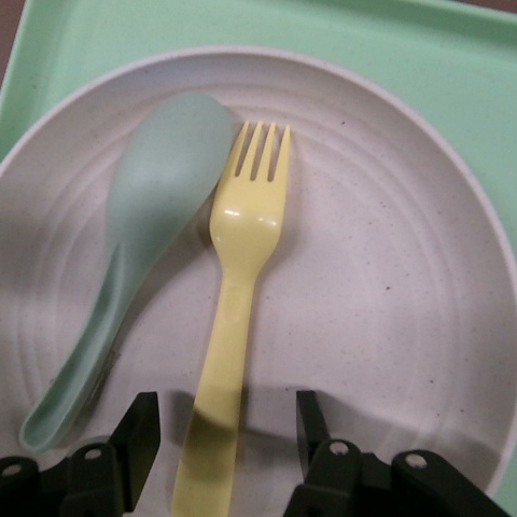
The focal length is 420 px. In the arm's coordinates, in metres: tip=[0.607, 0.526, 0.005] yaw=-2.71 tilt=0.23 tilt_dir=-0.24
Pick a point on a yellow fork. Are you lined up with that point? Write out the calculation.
Yellow fork: at (236, 323)
Where the gripper would land: (227, 411)
Gap right in the picture ≈ 0.006 m
Gap up in the picture ≈ 0.036 m
Picture right, in the arm's axes = (cos(yaw), sin(yaw)) = (cos(-2.71), sin(-2.71)) = (-0.908, -0.418)
Picture up, in the arm's axes = (-sin(yaw), cos(yaw)) = (0.418, -0.908)
Move = gap right * picture right + gap up * picture up = 0.006 * (-0.908, -0.418) + 0.036 * (0.418, -0.908) = (0.010, -0.035) m
Target = tip + move = (0.607, 0.526) + (0.010, -0.035) = (0.617, 0.491) m
Distance to move = sqrt(0.010^2 + (-0.035)^2) = 0.036 m
Lined up (within 0.02 m)? 0.036 >= 0.02, so no
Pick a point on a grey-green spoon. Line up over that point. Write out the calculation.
Grey-green spoon: at (139, 236)
Where the gripper would land: (227, 411)
Gap right in the picture ≈ -0.024 m
Gap up in the picture ≈ 0.068 m
Picture right, in the arm's axes = (cos(yaw), sin(yaw)) = (cos(-2.71), sin(-2.71)) = (-0.908, -0.418)
Picture up, in the arm's axes = (-sin(yaw), cos(yaw)) = (0.418, -0.908)
Move = gap right * picture right + gap up * picture up = -0.024 * (-0.908, -0.418) + 0.068 * (0.418, -0.908) = (0.050, -0.052) m
Target = tip + move = (0.607, 0.526) + (0.050, -0.052) = (0.657, 0.474) m
Distance to move = sqrt(0.050^2 + (-0.052)^2) = 0.072 m
Already lined up (within 0.02 m)? 0.072 >= 0.02, so no
